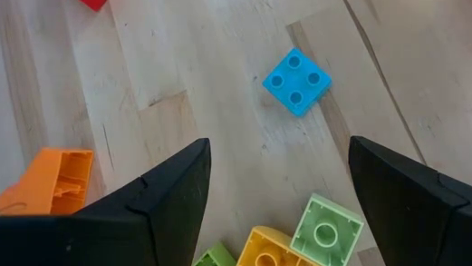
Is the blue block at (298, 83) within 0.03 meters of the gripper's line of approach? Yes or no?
Yes
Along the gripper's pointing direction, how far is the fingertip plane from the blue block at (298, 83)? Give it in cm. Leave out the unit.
8.1
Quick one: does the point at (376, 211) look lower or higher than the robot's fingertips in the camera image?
Lower
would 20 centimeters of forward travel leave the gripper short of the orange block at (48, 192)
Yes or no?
No
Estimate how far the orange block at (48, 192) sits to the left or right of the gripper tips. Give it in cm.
16.0 to the left
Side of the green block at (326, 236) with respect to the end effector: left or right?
right
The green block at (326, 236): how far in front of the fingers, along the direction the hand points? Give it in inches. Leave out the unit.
1.4
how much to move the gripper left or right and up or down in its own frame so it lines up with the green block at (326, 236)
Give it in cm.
2.9 to the right / 7.5 down
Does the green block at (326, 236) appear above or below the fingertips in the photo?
Below
